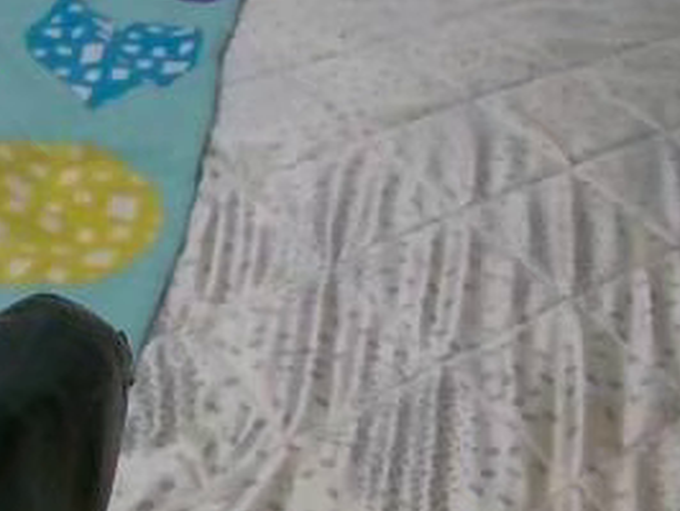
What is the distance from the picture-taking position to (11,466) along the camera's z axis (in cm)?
7.1

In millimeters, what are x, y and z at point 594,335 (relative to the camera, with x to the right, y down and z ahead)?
(147, 47, 592)

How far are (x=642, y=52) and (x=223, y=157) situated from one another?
37.3 centimetres

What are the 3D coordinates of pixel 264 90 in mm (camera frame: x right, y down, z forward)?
(-53, -115, 742)

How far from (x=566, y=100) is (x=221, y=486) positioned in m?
0.426

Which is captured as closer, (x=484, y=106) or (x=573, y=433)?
(x=573, y=433)

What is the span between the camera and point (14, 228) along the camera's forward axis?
0.605 metres

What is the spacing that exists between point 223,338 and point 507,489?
0.566 ft

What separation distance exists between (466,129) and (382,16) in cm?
15.7

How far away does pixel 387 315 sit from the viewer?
58.9 centimetres

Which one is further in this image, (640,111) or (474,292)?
(640,111)

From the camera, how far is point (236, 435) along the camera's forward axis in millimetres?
518

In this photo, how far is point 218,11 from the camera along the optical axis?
31.86 inches

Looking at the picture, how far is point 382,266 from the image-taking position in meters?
0.618

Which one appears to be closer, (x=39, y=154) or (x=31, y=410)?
(x=31, y=410)

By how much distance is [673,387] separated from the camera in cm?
56.7

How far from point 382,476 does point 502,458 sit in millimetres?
64

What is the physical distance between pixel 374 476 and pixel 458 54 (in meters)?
0.408

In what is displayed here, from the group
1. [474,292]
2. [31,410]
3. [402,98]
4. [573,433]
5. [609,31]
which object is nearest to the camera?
[31,410]

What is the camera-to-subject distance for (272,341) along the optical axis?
56.6 centimetres

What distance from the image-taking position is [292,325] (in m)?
0.576

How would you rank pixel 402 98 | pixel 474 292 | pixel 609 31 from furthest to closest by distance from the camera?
1. pixel 609 31
2. pixel 402 98
3. pixel 474 292

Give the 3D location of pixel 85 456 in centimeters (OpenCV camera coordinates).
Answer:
(-2.2, 1.7, 8.8)
